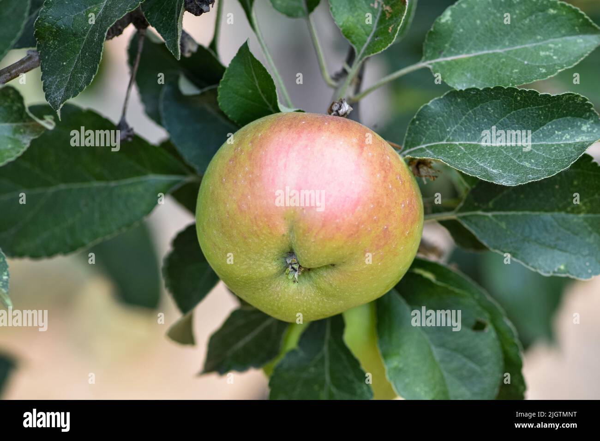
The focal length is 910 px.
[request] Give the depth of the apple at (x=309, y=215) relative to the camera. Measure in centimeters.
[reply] About 26.7 cm.
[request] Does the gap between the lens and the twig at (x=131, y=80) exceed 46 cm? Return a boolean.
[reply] False
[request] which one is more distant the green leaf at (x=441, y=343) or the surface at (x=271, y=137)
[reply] The green leaf at (x=441, y=343).
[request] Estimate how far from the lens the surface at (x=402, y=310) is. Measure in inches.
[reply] About 13.5 in.
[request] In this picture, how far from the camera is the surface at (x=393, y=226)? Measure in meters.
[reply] About 0.275 m.
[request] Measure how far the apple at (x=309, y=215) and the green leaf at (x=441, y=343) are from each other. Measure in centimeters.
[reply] About 9.7 cm.
